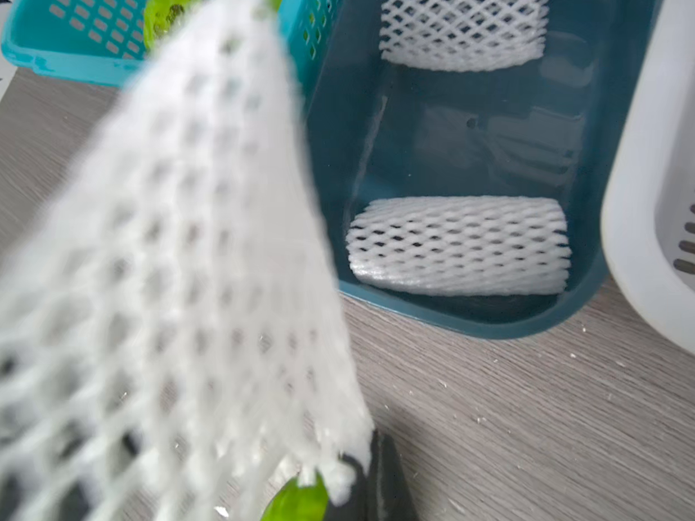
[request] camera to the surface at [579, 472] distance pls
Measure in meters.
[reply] The distance between the lens and the surface at [579, 472] is 0.187 meters.
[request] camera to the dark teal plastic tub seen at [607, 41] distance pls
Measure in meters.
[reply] The distance between the lens and the dark teal plastic tub seen at [607, 41] is 0.208 meters.
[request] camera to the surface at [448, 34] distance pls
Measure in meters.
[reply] The distance between the lens and the surface at [448, 34] is 0.213 meters.
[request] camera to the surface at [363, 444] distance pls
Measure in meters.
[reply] The distance between the lens and the surface at [363, 444] is 0.088 meters.
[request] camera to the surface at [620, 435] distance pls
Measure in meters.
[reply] The distance between the lens and the surface at [620, 435] is 0.182 meters.
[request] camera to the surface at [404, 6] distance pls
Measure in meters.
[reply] The distance between the lens and the surface at [404, 6] is 0.216 meters.
